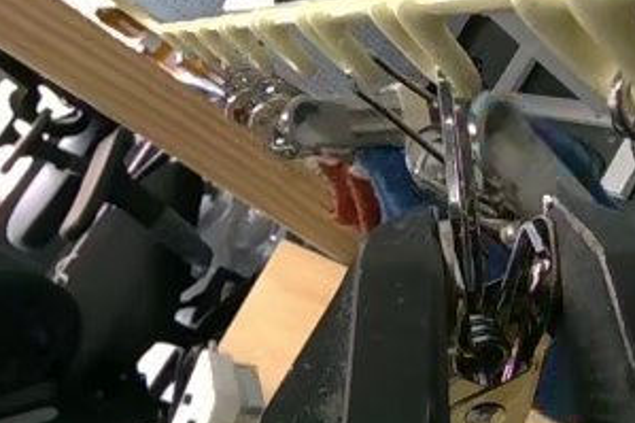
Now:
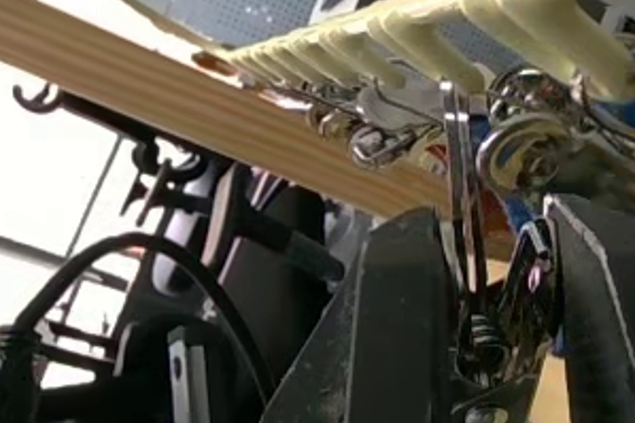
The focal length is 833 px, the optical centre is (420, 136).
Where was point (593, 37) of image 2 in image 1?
moved
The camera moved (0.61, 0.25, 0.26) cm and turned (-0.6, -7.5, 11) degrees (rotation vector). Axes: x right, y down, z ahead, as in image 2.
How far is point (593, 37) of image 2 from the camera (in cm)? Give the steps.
Match in image 1: it moved, so can't triangulate
Estimated depth ≈ 9.9 cm
